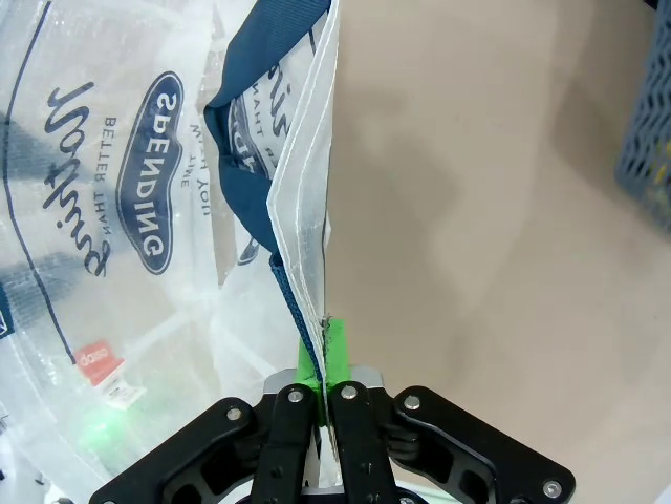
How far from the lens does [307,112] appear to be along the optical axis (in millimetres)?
99

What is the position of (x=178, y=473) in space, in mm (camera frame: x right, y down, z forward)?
(-37, 50, 73)

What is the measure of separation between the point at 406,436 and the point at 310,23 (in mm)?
137

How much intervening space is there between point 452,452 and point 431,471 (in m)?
0.015

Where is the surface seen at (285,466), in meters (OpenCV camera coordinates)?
(-0.011, 0.046, 0.075)

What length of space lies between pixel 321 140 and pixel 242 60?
9.7 centimetres

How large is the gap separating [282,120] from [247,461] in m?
0.135

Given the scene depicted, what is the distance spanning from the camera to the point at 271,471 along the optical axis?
7.4 centimetres

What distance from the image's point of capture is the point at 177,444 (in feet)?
0.265

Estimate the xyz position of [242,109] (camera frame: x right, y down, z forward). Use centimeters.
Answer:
(-4.9, -7.9, 18.5)

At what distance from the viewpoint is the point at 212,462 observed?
0.270 feet

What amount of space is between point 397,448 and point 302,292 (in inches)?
2.07

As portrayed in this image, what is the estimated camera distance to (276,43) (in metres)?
0.140

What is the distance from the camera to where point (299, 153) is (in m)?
0.101

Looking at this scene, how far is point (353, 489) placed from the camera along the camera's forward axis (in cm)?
6.9

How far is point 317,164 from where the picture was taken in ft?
0.350

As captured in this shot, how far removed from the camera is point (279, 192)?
101 millimetres

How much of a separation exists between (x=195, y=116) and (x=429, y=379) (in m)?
0.293
